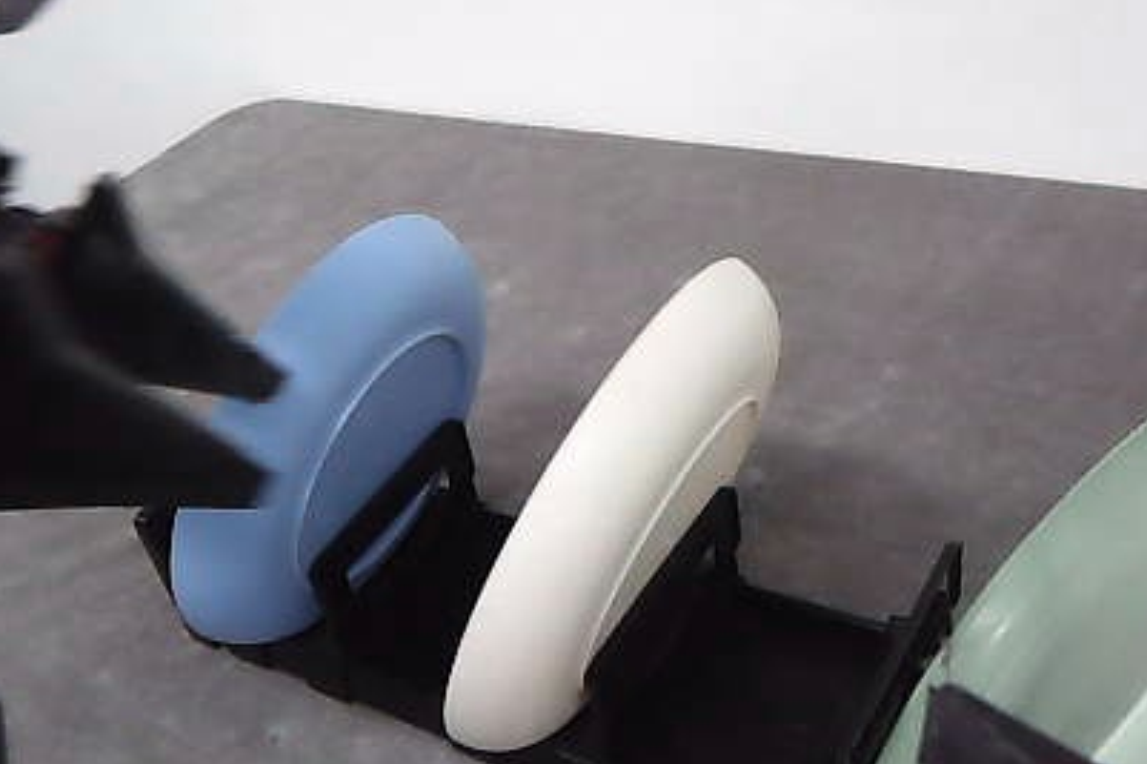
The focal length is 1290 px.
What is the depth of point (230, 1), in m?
1.10
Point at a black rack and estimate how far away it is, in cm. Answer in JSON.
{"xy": [742, 711], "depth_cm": 50.7}
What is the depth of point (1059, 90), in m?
0.72
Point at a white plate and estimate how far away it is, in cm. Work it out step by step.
Position in the image: (665, 433)
Edges: (457, 740), (765, 289)
Size in the image = √((765 − 457)² + (740 − 289)²) = 546 px
Physical size ≈ 18.4 cm
Distance from the camera = focal length × physical size ÷ size in the image = 1290 × 18.4 ÷ 546 = 43.5 cm
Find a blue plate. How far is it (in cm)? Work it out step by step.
Position in the image: (373, 339)
Edges: (184, 615), (460, 243)
Size in the image = √((460 − 184)² + (615 − 243)²) = 463 px
Physical size ≈ 18.5 cm
Distance from the camera = focal length × physical size ÷ size in the image = 1290 × 18.5 ÷ 463 = 51.5 cm
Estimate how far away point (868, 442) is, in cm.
61.7
